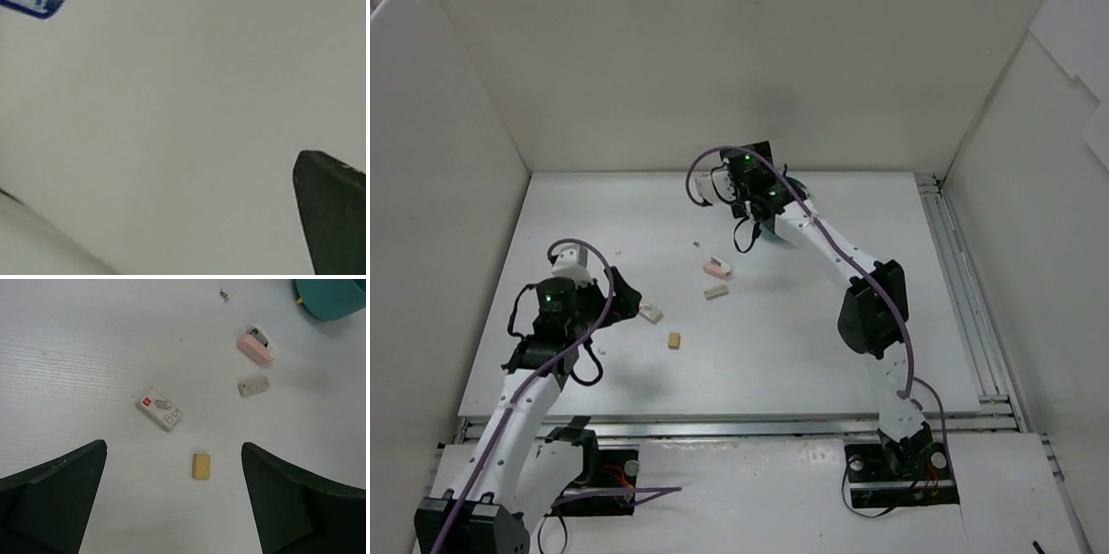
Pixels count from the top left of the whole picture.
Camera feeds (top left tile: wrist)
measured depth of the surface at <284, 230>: 51.3 centimeters.
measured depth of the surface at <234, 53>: 40.9 centimeters.
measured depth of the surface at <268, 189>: 49.0 centimeters.
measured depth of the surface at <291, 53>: 38.7 centimeters.
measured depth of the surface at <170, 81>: 45.8 centimeters.
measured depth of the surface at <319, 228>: 13.4 centimeters.
